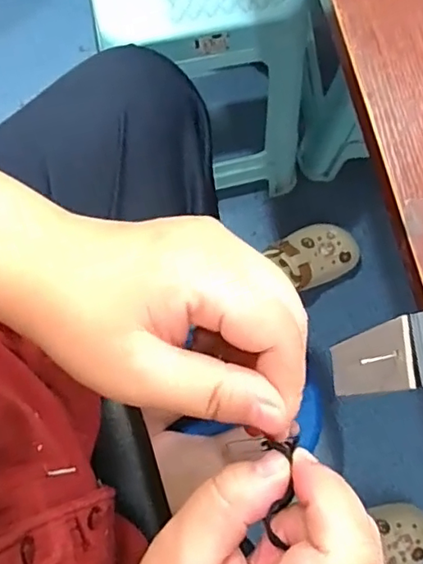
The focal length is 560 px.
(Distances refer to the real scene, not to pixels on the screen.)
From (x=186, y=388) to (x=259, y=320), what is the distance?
0.111 ft

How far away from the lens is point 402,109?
0.943ft

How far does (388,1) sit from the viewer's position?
0.31 metres

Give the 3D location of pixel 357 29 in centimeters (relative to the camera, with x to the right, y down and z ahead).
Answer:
(8.0, -13.9, 30.2)

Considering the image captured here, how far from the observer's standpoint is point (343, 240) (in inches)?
38.58

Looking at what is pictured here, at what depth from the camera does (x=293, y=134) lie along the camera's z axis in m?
0.86

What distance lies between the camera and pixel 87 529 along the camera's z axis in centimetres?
33.3

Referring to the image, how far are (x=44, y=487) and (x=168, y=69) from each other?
0.30 m

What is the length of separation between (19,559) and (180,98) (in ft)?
1.04

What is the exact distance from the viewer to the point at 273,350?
188 millimetres

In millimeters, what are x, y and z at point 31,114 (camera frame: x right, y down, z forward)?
(-139, -130, 422)

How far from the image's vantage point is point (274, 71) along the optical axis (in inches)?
28.35

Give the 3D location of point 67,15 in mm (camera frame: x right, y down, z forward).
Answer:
(-297, -552, 1120)

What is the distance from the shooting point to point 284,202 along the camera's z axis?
1.09 m

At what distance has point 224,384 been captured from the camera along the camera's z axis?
0.615 ft
